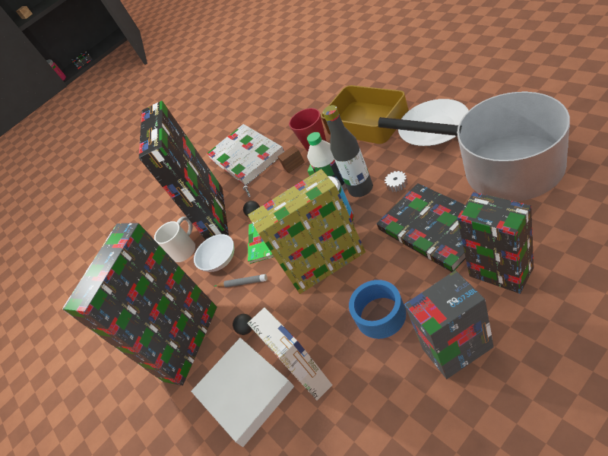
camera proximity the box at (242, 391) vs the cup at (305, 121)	the box
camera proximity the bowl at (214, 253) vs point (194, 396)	point (194, 396)
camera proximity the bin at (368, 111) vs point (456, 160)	point (456, 160)
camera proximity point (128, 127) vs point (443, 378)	point (443, 378)
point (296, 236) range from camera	91 cm
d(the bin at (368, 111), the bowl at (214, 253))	56 cm
